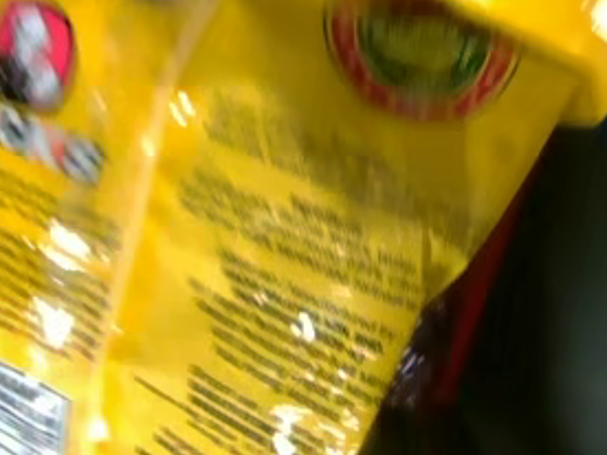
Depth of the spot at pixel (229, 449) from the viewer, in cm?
11.3 cm
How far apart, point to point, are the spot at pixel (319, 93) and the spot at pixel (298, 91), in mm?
3 mm
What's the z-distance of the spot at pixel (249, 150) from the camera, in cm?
10.2 cm
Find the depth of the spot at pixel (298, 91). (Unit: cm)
10.0 cm
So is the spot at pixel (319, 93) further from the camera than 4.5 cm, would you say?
yes
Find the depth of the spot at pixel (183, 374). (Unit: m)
0.113 m
